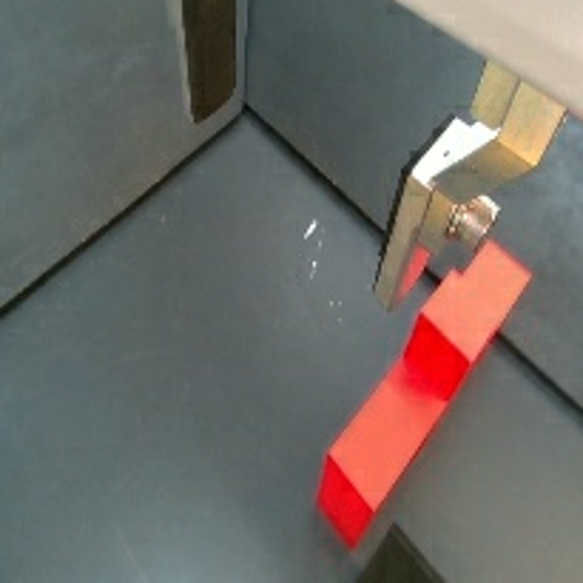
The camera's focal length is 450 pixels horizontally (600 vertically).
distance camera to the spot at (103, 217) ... 364 mm
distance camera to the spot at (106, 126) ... 358 mm
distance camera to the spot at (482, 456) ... 305 mm
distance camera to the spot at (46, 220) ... 337 mm
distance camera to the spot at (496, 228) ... 336 mm
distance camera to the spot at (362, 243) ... 378 mm
